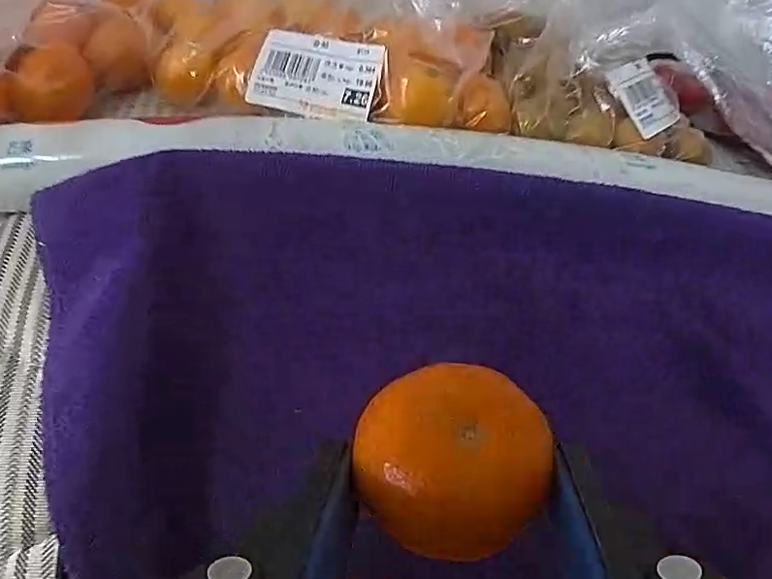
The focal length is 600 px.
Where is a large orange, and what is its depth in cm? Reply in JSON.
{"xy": [453, 453], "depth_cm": 10.2}
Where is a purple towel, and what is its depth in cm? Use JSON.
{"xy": [755, 383], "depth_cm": 20.4}
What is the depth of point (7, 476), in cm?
13.3
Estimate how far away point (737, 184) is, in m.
0.25
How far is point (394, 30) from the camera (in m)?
0.25
